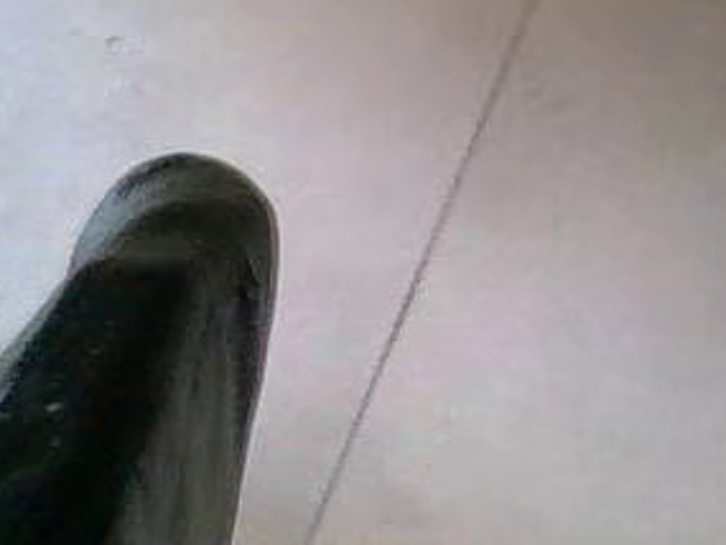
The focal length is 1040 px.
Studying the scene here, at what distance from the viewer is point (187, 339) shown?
2.94 inches

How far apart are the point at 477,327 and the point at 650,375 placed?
0.108 metres

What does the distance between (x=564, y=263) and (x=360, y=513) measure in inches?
8.75

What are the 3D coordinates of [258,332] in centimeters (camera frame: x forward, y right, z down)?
(9.6, -0.9, 0.5)

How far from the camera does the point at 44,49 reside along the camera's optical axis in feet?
2.196

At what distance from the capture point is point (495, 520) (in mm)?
682

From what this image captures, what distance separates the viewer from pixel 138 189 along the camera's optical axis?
0.312 ft

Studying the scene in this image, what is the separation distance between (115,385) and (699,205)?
1.817 feet

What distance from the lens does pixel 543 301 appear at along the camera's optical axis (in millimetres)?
627

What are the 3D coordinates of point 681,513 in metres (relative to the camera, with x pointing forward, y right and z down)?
(0.636, 0.193, 0.145)

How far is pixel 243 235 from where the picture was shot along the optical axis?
92 mm

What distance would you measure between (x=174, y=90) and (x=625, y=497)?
37.3cm

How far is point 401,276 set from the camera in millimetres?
649

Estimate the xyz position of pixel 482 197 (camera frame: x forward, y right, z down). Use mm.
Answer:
(623, 72, -46)

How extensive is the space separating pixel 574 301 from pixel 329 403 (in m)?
0.176

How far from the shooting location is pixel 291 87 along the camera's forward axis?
63.0cm

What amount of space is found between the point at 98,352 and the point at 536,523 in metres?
0.636

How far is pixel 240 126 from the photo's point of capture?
2.123 ft
